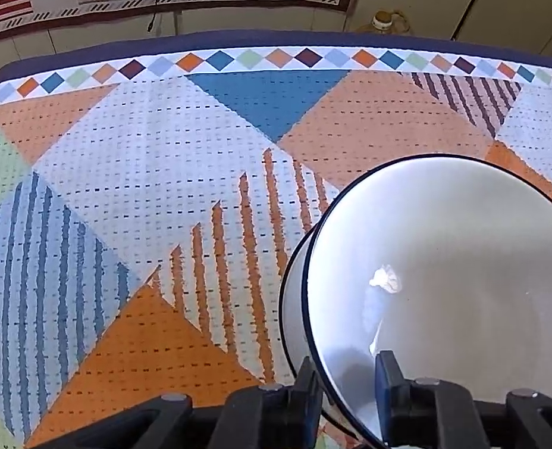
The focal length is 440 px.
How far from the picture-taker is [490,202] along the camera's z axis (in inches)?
6.50

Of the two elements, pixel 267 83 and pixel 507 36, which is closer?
pixel 267 83

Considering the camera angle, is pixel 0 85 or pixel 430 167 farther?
pixel 0 85

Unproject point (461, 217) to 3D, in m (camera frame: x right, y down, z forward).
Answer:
(0.074, -0.004, 0.167)

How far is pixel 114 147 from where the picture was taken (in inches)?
11.49

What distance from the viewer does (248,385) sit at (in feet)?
0.747

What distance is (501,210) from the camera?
6.52 inches

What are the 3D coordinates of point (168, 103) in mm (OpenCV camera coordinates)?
(-80, -88, 310)

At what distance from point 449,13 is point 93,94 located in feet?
3.744

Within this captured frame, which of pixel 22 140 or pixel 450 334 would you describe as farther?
pixel 22 140

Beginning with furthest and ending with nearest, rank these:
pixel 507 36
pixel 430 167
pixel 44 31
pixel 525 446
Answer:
pixel 507 36
pixel 44 31
pixel 430 167
pixel 525 446

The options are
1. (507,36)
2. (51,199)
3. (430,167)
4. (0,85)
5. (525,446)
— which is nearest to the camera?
(525,446)

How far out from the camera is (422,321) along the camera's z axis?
0.167 metres

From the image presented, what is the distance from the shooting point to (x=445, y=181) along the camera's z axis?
16.2 centimetres

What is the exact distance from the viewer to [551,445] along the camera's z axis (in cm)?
6.1

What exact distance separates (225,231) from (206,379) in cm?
8.8

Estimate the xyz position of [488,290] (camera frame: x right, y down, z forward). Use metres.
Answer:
(0.090, 0.027, 0.172)

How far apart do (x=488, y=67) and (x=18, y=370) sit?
0.435 meters

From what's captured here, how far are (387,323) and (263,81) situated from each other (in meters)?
0.224

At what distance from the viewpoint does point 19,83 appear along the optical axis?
31.9 centimetres

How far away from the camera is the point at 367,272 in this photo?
16.1cm

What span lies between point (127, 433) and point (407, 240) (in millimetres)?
124

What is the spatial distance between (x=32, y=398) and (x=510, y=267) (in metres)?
0.261
